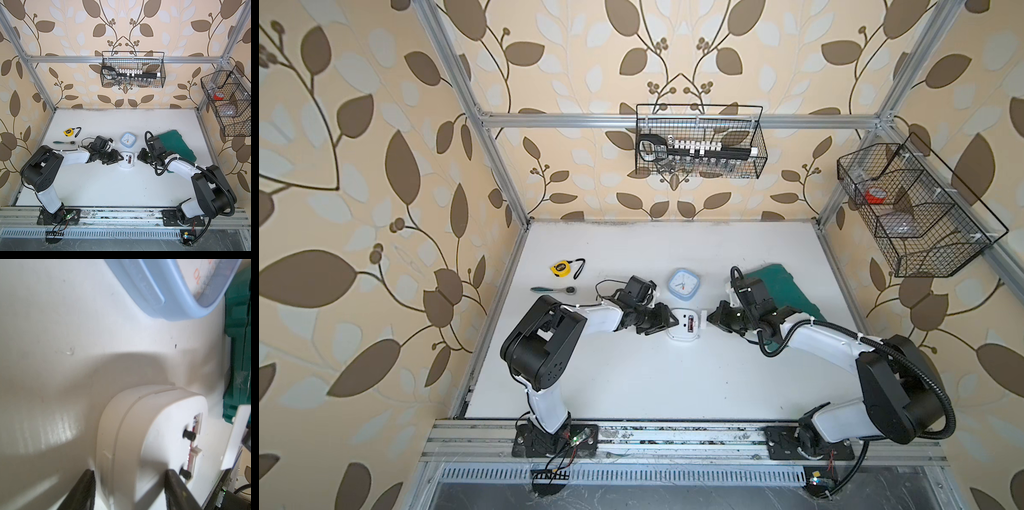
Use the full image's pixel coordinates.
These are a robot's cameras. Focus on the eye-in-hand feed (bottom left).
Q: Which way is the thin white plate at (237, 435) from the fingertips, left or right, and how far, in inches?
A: Right by 4.2 in
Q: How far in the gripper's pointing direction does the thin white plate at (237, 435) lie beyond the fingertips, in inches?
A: 2.1 in
